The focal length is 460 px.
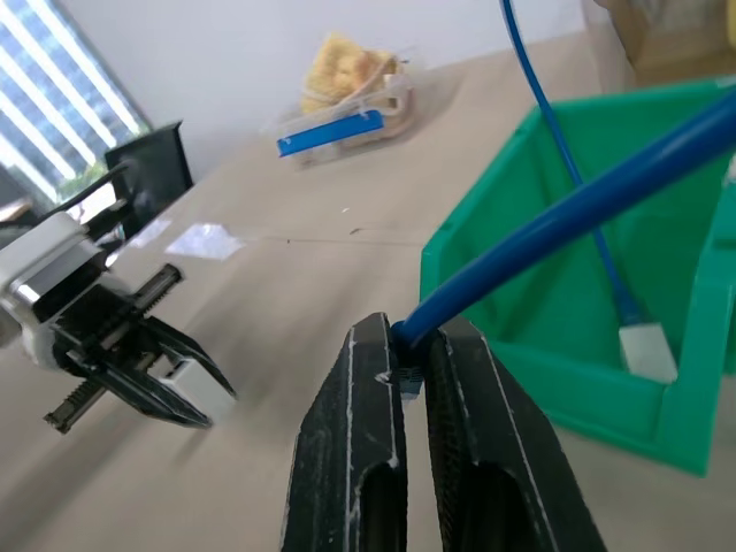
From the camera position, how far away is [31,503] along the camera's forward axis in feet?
1.028

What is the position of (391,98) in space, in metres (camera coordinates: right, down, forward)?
(0.027, -0.187, 0.477)

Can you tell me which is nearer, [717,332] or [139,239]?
[717,332]

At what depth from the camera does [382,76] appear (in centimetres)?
47.2

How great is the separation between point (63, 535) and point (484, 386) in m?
0.328

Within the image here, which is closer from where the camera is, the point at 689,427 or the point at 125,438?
the point at 689,427

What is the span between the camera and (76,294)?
8.86 inches

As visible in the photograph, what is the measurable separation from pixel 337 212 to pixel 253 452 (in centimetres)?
24.6

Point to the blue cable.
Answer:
(575,201)

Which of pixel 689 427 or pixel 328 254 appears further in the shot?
pixel 328 254

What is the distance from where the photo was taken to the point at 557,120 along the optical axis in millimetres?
251

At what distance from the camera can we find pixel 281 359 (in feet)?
1.035

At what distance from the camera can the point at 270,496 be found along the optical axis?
0.769 ft

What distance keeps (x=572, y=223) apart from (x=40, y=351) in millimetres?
274

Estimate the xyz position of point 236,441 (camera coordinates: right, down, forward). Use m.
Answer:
(-0.079, 0.101, 0.276)

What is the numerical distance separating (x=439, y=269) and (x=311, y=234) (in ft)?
0.813

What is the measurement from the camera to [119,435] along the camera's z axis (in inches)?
12.88

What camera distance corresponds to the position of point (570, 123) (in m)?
0.254
